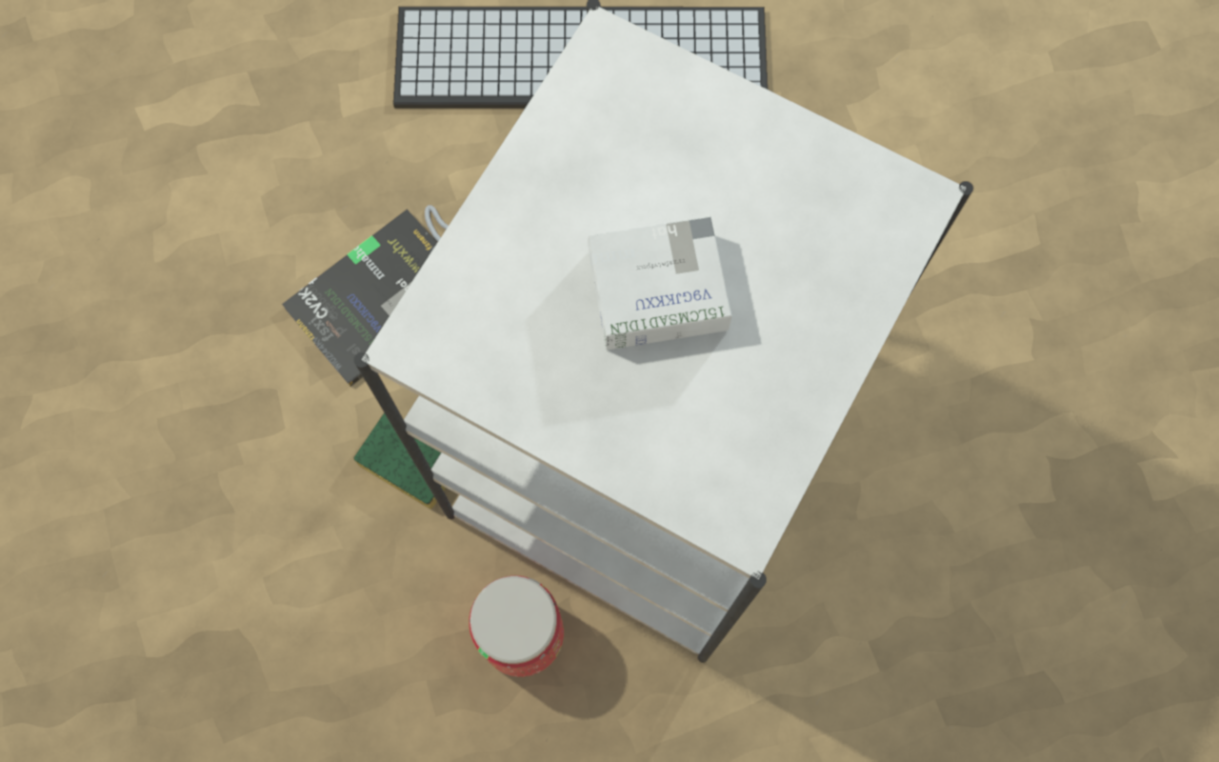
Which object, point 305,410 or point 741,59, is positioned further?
point 741,59

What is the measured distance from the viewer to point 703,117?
0.938 meters

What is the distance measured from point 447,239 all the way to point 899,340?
2.252 feet

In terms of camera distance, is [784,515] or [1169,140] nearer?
[784,515]

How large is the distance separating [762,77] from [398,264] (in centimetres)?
47.3

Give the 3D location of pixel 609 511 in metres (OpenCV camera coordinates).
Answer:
(0.000, 0.102, 1.026)

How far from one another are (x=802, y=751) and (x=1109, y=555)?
384mm

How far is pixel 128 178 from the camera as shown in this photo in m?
1.499

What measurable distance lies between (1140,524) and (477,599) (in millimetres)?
701

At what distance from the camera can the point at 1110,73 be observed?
1.540 m

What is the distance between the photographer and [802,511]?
4.543ft

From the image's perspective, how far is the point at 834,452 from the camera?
1.403 meters

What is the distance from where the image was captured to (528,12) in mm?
1544

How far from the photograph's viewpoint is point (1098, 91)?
5.029ft

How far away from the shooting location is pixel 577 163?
92.7 centimetres

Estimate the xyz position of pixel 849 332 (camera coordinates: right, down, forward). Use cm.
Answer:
(16.3, -3.3, 89.0)

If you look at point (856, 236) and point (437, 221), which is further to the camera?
point (437, 221)
